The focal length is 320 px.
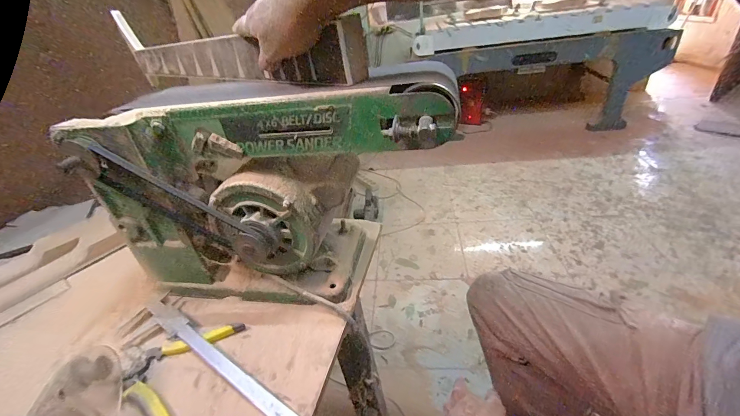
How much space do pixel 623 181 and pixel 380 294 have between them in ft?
5.047

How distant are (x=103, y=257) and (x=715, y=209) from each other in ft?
7.424

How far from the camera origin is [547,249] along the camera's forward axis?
1436 mm

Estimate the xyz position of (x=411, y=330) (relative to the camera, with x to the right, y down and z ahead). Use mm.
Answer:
(153, 453, 1187)

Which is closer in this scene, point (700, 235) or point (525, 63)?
point (700, 235)

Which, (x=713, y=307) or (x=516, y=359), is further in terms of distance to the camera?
(x=713, y=307)

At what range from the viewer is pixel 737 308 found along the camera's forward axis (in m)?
1.109

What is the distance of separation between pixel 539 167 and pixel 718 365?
180.9cm

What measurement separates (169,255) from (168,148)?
159 mm

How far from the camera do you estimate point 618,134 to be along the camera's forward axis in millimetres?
2323

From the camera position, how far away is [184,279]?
0.464m

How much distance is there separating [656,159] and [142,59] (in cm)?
247.0

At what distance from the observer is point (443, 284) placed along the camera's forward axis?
1345 mm

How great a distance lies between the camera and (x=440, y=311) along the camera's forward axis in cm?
124.1

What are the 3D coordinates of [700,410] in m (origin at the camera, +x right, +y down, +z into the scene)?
(0.373, 0.228, 0.362)

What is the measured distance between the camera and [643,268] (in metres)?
1.276

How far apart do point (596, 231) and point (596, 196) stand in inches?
12.74

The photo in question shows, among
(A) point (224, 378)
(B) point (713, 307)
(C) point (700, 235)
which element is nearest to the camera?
(A) point (224, 378)

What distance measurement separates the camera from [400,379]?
1.045 meters

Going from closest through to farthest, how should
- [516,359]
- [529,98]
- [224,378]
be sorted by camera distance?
1. [224,378]
2. [516,359]
3. [529,98]

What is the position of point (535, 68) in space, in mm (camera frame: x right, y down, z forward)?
(1126, -949, 2178)

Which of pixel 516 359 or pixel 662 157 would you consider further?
pixel 662 157

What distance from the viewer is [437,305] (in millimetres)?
1267
